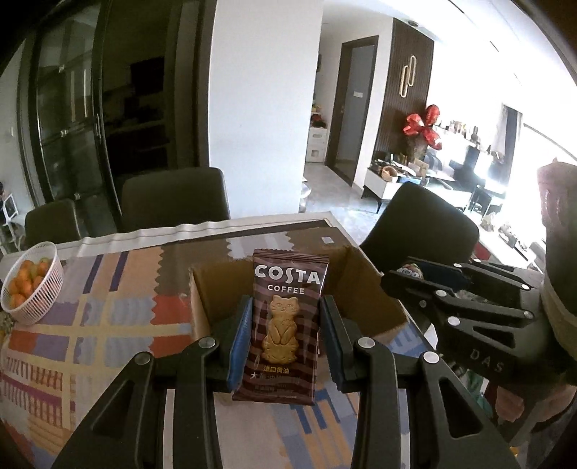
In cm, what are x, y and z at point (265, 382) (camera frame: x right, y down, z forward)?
(-1.1, 7.2, 10.0)

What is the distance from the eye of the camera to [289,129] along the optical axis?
1.177m

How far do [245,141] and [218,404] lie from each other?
1.232 m

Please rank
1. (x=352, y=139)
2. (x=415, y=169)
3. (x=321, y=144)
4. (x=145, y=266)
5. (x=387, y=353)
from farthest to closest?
(x=321, y=144) > (x=352, y=139) > (x=415, y=169) > (x=145, y=266) > (x=387, y=353)

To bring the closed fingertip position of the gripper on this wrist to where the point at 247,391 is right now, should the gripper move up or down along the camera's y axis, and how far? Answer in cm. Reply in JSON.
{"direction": "down", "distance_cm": 4.2}

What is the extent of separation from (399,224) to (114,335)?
873 mm

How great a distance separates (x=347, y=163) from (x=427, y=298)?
3.355 meters

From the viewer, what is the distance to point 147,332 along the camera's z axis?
313mm

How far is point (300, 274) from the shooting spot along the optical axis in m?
0.120

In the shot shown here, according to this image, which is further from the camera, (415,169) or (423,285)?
(415,169)

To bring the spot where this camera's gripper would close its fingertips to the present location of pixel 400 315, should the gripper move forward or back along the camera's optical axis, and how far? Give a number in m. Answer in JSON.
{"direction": "forward", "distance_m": 0.099}

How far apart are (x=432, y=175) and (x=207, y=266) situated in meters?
3.154

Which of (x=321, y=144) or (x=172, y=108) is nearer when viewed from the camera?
(x=172, y=108)

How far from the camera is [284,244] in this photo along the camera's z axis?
0.545 metres

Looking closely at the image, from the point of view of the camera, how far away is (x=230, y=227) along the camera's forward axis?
1.901 feet

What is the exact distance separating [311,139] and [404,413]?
352.1 centimetres

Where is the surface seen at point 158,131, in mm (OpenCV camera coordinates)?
(-855, -763, 1166)

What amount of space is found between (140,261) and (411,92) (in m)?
2.752

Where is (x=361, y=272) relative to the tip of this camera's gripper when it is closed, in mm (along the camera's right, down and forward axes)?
(108, 4, 173)

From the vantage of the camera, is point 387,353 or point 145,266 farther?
point 145,266

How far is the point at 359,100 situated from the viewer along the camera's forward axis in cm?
245.5

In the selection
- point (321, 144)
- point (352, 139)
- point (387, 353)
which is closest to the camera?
point (387, 353)

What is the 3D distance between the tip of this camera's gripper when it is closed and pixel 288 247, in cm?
40.5

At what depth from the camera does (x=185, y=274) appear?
0.433 meters

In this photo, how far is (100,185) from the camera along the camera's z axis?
43.39 inches

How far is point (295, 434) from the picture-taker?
8.69 inches

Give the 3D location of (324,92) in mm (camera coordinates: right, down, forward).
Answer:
(636, -2484, 2951)
